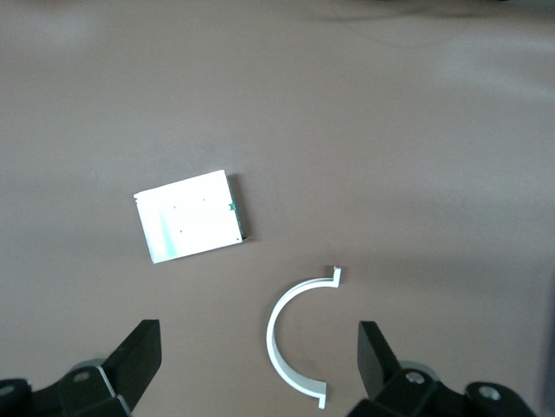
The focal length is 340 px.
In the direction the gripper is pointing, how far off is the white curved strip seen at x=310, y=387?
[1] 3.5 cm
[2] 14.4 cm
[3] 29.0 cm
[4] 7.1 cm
[3] 29.0 cm
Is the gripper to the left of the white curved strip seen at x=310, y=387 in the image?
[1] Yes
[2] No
[1] Yes
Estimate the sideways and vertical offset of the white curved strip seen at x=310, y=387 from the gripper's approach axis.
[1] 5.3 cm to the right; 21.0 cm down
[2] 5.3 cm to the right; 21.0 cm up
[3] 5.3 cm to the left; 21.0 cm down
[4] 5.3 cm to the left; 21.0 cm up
[1] 5.3 cm to the right; 21.0 cm down
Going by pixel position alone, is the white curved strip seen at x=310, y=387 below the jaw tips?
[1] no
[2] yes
[2] yes
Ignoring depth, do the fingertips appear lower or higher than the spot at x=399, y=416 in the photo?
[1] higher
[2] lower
[1] higher
